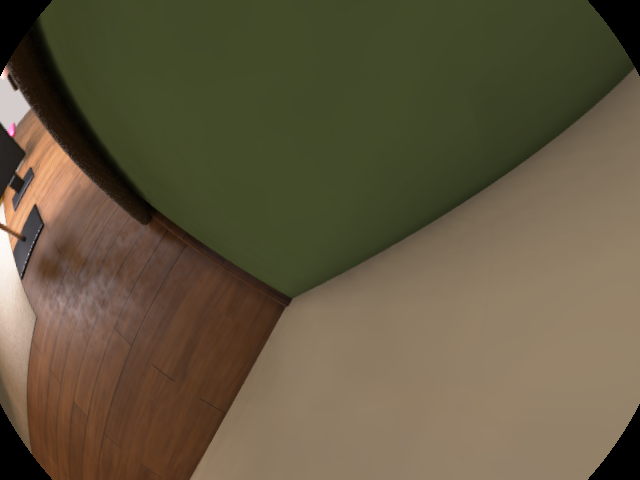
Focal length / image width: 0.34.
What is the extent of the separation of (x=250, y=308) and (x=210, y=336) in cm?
19.8

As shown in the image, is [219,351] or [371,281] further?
[219,351]

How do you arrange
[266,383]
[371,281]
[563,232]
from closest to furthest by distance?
[563,232] → [371,281] → [266,383]

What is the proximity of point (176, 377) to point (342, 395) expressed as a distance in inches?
35.41

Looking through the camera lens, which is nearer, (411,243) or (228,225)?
(411,243)

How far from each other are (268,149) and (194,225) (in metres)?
0.442

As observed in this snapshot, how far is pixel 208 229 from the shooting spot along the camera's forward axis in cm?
40.0

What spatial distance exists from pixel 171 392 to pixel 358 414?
0.955 metres

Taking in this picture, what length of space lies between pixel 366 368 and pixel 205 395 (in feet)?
2.909

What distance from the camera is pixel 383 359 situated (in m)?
0.074

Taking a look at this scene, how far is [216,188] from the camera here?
193mm

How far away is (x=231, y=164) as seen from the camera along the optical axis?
141mm

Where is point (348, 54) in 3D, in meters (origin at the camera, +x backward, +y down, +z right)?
(-0.050, -0.058, 0.009)

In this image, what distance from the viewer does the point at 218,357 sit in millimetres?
672

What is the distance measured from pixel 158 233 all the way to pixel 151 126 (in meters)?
0.820

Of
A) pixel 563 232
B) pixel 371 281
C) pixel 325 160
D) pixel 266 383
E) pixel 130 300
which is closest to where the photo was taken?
pixel 563 232

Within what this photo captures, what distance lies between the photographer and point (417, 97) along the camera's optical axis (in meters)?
0.053

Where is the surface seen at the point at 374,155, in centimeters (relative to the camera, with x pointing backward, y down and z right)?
(-8.2, -3.5, 2.2)

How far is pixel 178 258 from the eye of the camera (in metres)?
0.750

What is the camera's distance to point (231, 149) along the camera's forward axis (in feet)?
0.408

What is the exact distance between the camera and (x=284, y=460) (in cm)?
7.6

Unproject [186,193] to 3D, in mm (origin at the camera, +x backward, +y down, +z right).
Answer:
(-263, -66, -190)

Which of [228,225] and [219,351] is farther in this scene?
[219,351]
